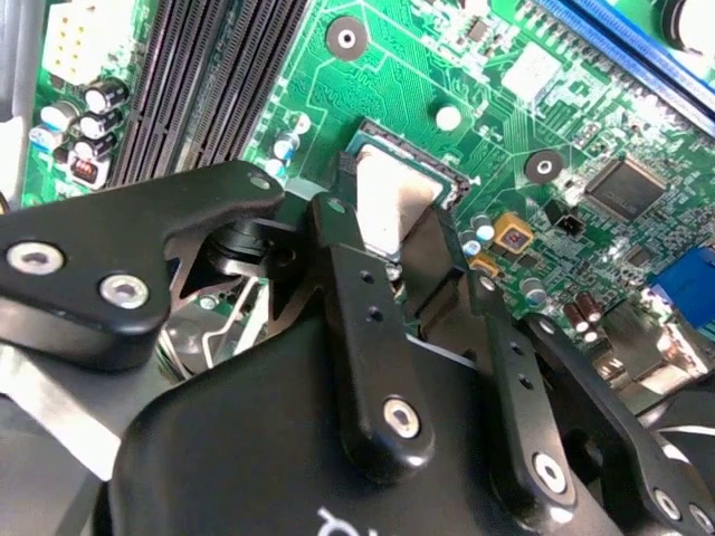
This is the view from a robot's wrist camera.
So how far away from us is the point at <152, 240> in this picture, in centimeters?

8 cm

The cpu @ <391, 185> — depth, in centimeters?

15 cm

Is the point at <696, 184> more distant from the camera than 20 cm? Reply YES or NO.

NO

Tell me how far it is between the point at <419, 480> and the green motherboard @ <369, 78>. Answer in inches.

4 in

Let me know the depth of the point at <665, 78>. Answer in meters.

0.12 m

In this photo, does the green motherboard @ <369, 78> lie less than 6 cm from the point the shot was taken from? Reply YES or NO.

NO

